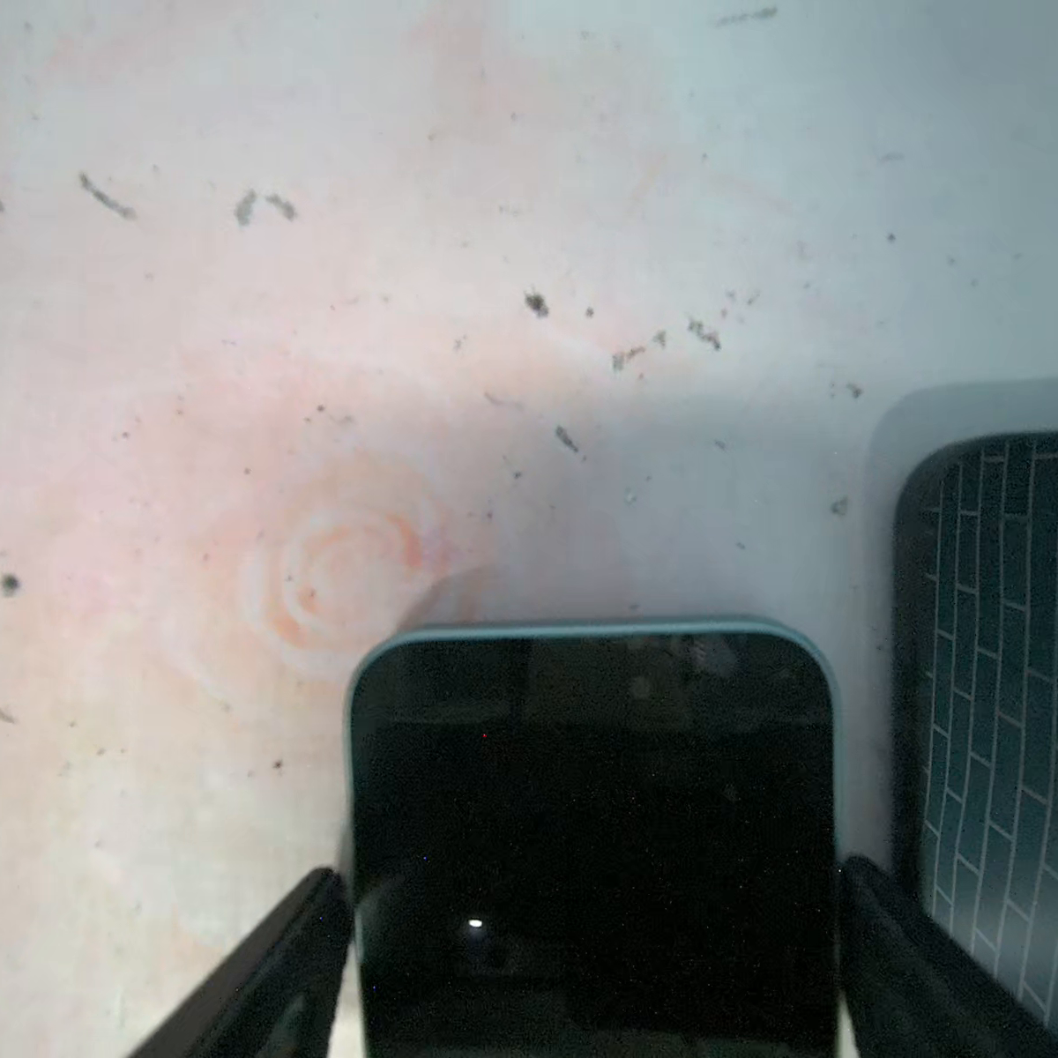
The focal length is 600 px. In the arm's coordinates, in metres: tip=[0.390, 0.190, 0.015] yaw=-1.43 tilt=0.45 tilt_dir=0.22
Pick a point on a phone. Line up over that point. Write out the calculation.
Phone: at (592, 879)
Where the gripper would land: (574, 895)
Offset right in the picture ≈ 0.003 m
Offset up in the picture ≈ 0.007 m
Picture right, in the arm's axes = (cos(yaw), sin(yaw)) = (cos(-1.43), sin(-1.43)) = (0.140, -0.990)
Picture up, in the arm's axes = (-sin(yaw), cos(yaw)) = (0.990, 0.140)
Move = offset right × picture right + offset up × picture up = 0.003 × (0.140, -0.990) + 0.007 × (0.990, 0.140) = (0.007, -0.002) m
Goal = tip + move = (0.390, 0.190) + (0.007, -0.002) = (0.397, 0.188) m
Length of the move = √(0.007² + (-0.002)²) = 0.007 m
Lined up before moving (within 0.02 m)? 0.007 < 0.02, so yes
